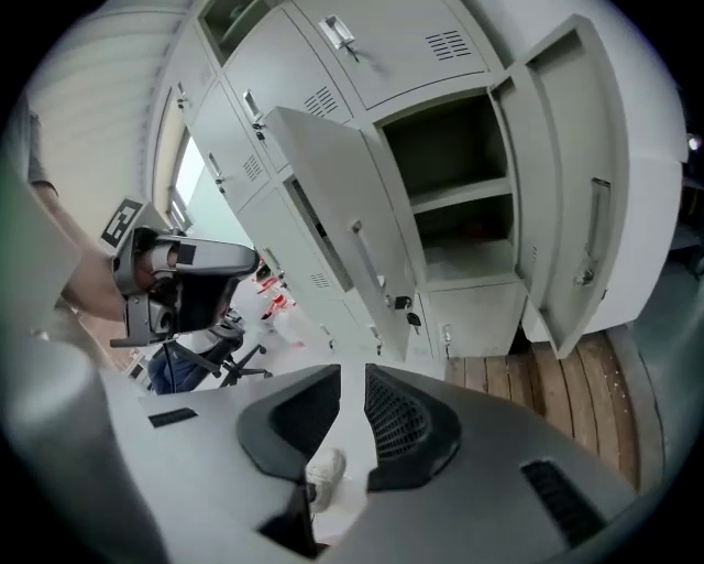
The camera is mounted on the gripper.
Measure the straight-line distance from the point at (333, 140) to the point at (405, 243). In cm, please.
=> 29.6
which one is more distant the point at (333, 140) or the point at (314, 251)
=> point at (314, 251)
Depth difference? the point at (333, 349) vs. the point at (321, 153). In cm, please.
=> 80.1
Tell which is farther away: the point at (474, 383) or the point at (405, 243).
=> point at (474, 383)
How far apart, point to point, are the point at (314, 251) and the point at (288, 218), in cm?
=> 13.6
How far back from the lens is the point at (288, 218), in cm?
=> 49.3
